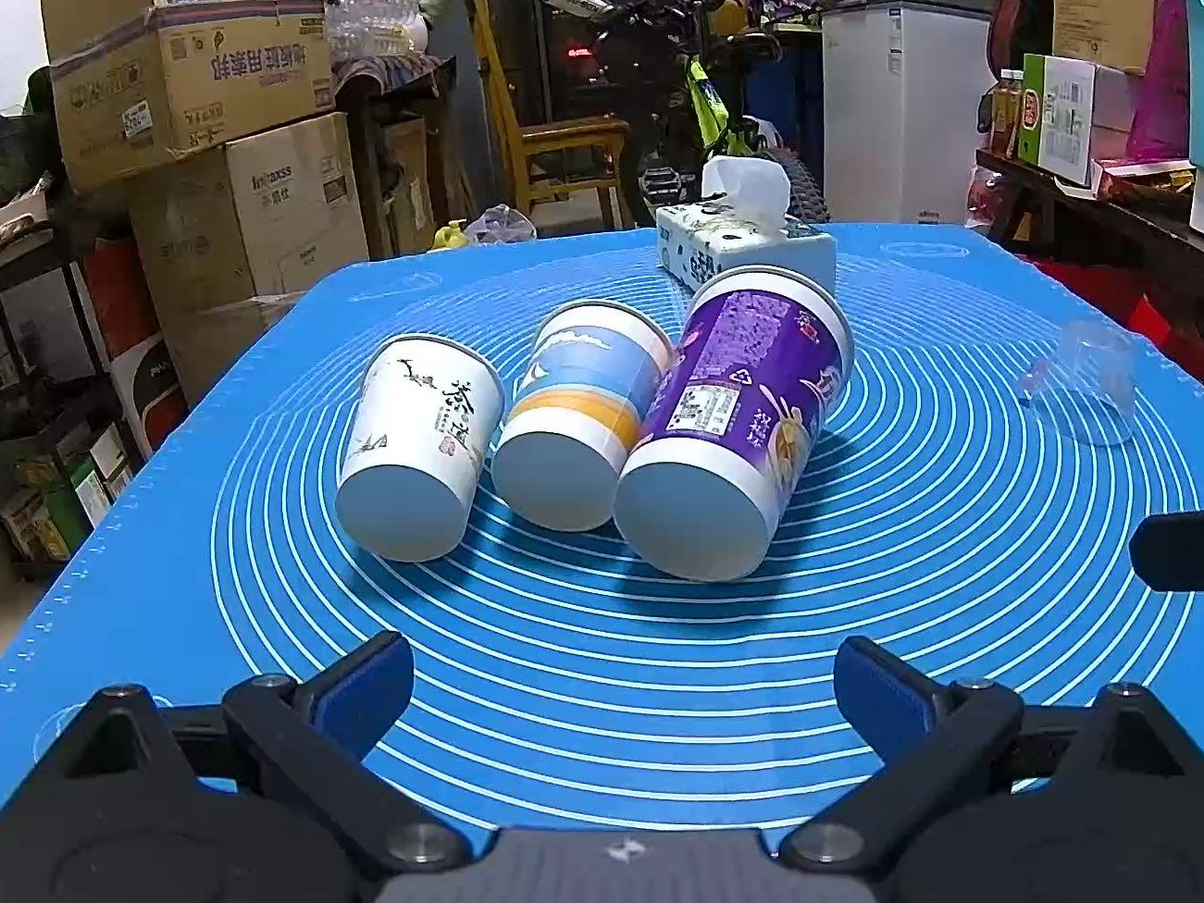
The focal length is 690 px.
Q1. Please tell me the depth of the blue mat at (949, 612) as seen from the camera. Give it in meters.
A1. 0.213 meters

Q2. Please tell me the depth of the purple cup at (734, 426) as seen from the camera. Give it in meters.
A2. 0.217 meters

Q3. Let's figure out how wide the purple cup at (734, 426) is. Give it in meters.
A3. 0.057 meters

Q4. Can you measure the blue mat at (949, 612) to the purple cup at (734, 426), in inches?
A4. 3.8 inches

